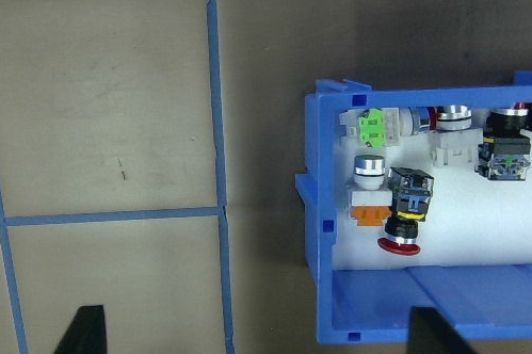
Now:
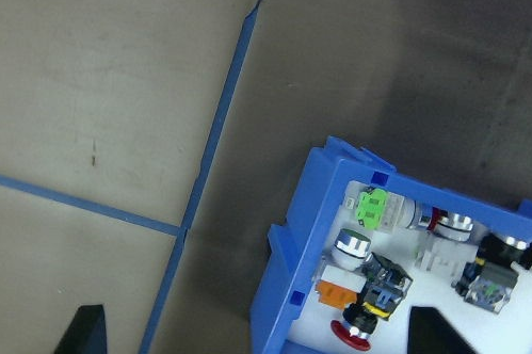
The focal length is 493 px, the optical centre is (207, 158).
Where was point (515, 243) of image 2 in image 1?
[516, 112]
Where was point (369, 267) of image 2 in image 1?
[392, 180]
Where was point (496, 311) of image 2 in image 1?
[522, 178]
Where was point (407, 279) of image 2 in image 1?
[429, 179]
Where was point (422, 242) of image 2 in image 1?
[432, 142]
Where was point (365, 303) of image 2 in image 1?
[399, 212]
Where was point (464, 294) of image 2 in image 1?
[487, 174]
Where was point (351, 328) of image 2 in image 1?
[396, 239]
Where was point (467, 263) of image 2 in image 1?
[479, 146]
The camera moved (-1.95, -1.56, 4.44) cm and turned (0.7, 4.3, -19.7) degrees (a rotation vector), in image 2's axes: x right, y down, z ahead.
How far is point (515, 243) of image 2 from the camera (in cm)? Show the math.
Match in image 1: (516, 112)
Lens distortion: small
Corrected for the turn = (516, 112) rotated by (-0.7, -4.3, 19.7) degrees = (464, 216)
Shift in x = 464 - 515 = -51 px
Pixels from centre = 464 - 207 = 257 px
Depth = (focal length × move right - pixels from centre × move ahead) / shift = (493 × (-1.95) - 257 × 4.44) / (-51) = (-961.35 - 1141.08) / (-51) = -2102.43 / (-51) = 41.2 cm
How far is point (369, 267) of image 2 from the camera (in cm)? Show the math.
Match in image 1: (392, 180)
Lens distortion: small
Corrected for the turn = (392, 180) rotated by (-0.7, -4.3, 19.7) degrees = (333, 239)
Shift in x = 333 - 369 = -36 px
Pixels from centre = 333 - 207 = 126 px
Depth = (focal length × move right - pixels from centre × move ahead) / shift = (493 × (-1.95) - 126 × 4.44) / (-36) = (-961.35 - 559.44) / (-36) = -1520.79 / (-36) = 42.2 cm
